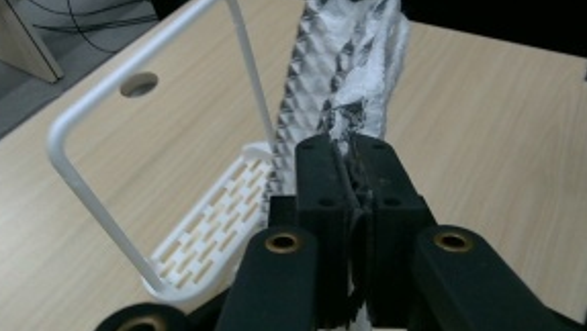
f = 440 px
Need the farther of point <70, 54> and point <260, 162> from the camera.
Point <70, 54>
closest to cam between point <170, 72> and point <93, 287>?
Point <93, 287>
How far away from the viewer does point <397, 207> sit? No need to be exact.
76 millimeters
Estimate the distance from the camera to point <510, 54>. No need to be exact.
485 millimeters
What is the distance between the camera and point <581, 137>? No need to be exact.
398 millimeters
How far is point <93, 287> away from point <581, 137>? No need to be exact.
447 millimeters
